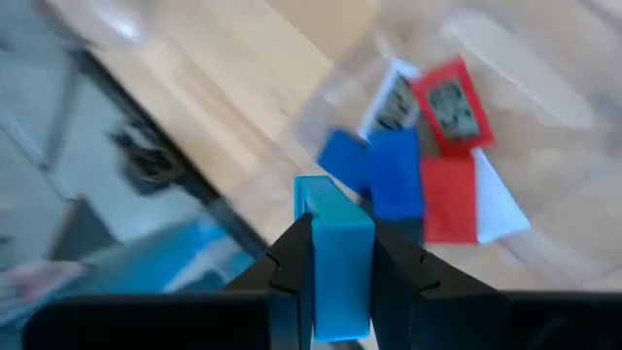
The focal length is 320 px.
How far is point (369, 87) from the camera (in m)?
0.26
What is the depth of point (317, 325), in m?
0.09
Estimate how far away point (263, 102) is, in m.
0.30
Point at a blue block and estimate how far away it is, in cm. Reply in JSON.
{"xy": [396, 186], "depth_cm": 22.5}
